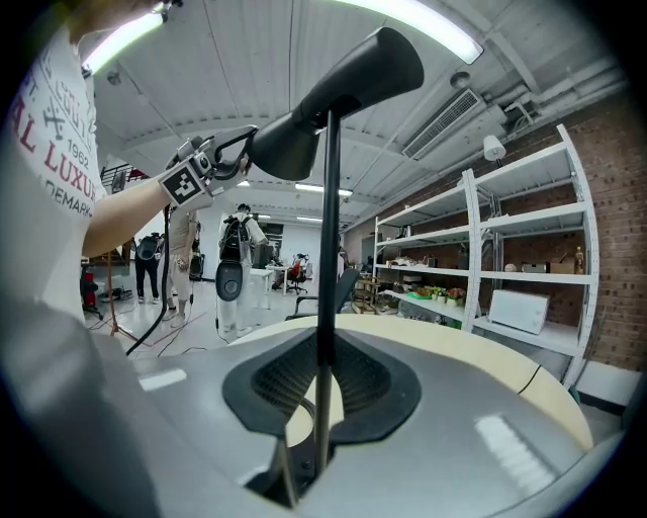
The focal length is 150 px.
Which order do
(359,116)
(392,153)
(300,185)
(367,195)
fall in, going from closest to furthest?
(359,116), (392,153), (300,185), (367,195)

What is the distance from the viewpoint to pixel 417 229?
2541 mm

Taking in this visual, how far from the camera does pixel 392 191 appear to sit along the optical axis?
3.458m

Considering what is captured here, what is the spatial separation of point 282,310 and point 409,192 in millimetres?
3458

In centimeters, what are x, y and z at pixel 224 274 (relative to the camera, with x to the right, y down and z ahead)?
(-103.8, 18.6, 139.3)

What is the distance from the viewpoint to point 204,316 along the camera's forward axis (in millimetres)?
2090

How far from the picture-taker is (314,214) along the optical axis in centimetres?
465.6

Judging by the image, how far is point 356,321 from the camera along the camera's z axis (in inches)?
28.71

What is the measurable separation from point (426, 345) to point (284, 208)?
4.843m

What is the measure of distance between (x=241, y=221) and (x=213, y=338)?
1550 mm

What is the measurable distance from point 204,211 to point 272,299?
388.7 cm

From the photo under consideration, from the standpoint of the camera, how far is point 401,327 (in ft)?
2.137

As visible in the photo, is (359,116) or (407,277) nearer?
(359,116)

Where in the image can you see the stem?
(326, 253)

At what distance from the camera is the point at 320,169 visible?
2811 millimetres

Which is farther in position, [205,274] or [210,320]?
[205,274]

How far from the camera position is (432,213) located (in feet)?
6.383

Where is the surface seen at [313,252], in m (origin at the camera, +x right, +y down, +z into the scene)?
(-0.375, -0.129, 4.664)
